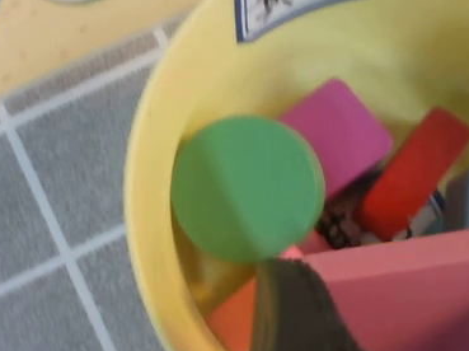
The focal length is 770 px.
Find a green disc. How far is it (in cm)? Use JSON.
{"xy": [248, 188], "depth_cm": 16.7}
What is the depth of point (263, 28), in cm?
17.7
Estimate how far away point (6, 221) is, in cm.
19.4
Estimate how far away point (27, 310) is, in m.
0.188
